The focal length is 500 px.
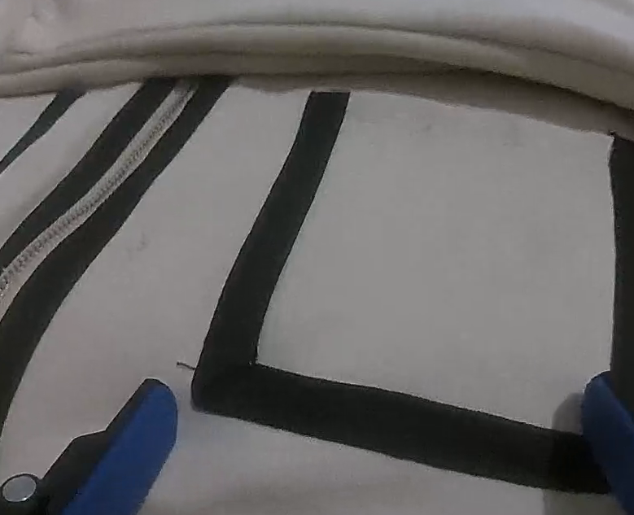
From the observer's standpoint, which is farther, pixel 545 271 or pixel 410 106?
pixel 410 106

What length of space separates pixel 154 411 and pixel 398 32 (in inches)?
6.24

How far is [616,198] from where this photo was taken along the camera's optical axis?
0.148 meters

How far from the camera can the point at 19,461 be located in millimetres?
116

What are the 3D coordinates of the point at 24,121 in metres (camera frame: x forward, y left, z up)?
(0.214, 0.148, 0.066)

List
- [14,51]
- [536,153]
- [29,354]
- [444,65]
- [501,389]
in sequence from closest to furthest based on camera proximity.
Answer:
[501,389], [29,354], [536,153], [444,65], [14,51]

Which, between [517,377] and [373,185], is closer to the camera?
[517,377]

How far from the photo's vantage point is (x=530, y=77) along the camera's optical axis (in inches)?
6.75

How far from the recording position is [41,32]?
0.794 ft

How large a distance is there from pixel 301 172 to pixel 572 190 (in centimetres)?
9.3

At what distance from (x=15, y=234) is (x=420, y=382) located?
0.484ft

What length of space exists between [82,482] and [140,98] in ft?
0.578

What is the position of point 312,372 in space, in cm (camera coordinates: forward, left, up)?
(12.4, 0.2, -2.9)

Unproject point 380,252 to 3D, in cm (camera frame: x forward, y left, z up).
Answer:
(14.2, -1.8, 0.1)

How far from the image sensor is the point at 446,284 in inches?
5.23

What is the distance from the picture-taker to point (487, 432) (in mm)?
110

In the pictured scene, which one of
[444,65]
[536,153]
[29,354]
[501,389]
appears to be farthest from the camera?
[444,65]

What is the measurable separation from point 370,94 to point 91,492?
0.168 metres

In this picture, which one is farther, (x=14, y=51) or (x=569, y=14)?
(x=14, y=51)

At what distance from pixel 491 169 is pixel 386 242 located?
1.90 inches

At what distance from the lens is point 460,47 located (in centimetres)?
17.4

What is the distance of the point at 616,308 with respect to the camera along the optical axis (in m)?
0.124

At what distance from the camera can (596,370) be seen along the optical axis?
4.49 inches
